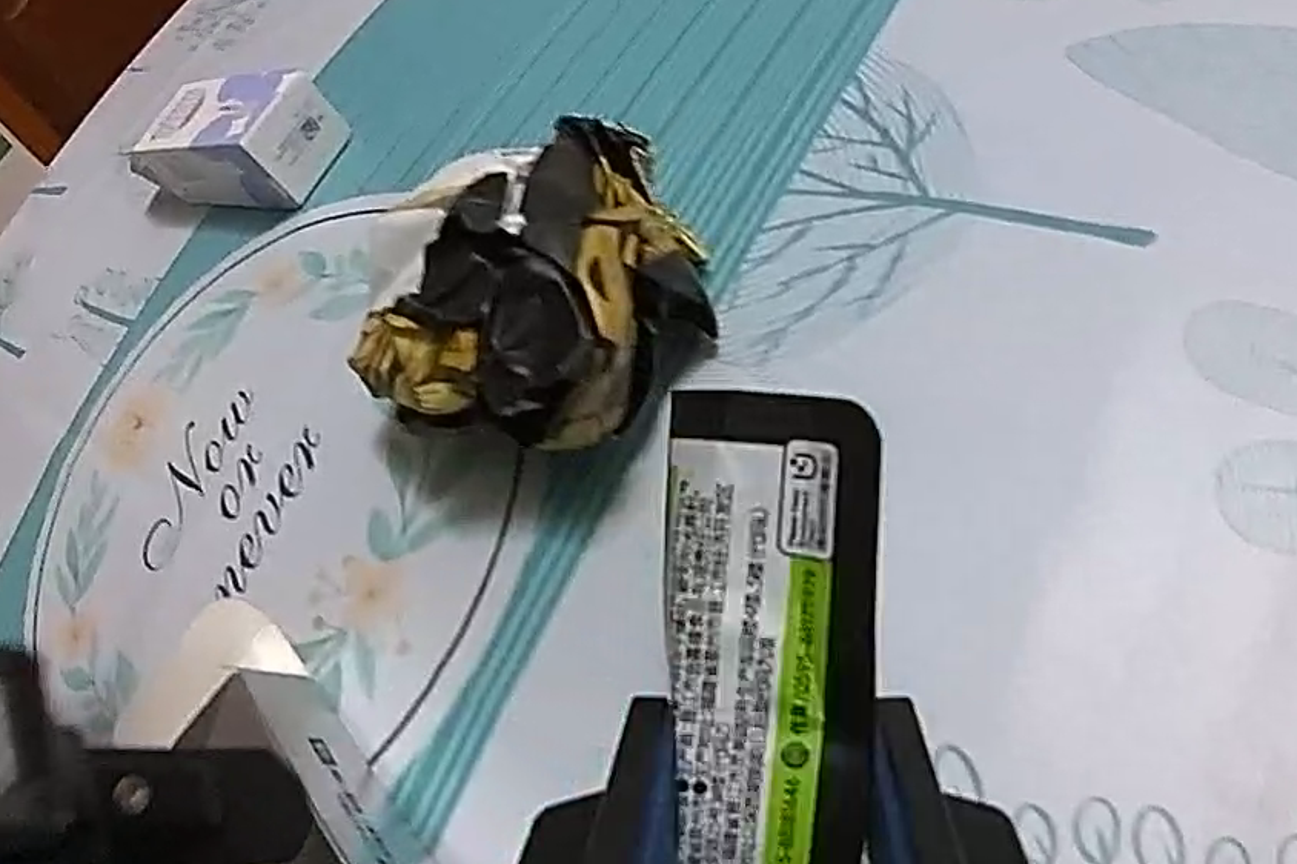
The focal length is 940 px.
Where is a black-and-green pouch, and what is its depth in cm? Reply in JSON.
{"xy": [767, 683], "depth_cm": 10.7}
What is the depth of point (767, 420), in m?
0.11
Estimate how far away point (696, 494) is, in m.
0.11
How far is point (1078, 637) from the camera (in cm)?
15.0
